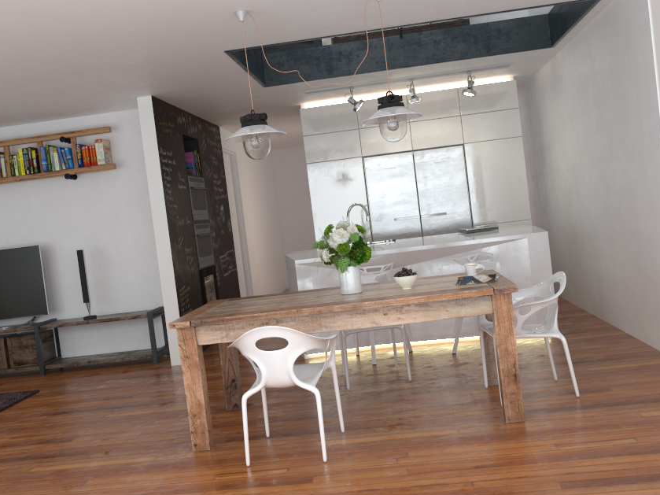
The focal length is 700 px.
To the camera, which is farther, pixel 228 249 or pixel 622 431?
pixel 228 249

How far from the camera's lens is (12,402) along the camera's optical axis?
5.68 meters

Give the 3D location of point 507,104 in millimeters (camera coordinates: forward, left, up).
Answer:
(7588, -1943, 1565)

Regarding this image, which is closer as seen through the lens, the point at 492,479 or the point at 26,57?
the point at 492,479

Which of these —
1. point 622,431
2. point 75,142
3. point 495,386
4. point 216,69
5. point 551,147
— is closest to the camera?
point 622,431

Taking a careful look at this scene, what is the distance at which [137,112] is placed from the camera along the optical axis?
699cm

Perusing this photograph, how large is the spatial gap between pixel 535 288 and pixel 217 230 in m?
4.62

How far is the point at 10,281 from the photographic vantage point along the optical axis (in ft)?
23.0

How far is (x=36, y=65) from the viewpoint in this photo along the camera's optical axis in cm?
490

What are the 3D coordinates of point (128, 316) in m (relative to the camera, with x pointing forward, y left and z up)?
(6.76, 1.94, -0.67)

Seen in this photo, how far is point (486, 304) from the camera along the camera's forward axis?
3731mm

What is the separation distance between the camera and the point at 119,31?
432cm

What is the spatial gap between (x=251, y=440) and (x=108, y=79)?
10.5 ft

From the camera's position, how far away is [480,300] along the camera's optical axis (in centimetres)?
373

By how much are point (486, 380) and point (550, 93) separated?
3859 millimetres

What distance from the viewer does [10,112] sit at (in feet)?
21.1

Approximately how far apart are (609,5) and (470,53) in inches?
60.6

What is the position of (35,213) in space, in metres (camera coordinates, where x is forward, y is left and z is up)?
(7.15, 3.01, 0.35)

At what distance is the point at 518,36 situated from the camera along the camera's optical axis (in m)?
6.35

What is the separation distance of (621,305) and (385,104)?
9.39 ft

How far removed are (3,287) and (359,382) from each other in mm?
4059

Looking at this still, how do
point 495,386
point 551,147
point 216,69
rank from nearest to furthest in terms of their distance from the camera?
point 495,386 < point 216,69 < point 551,147

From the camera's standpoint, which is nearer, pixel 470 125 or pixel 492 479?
pixel 492 479
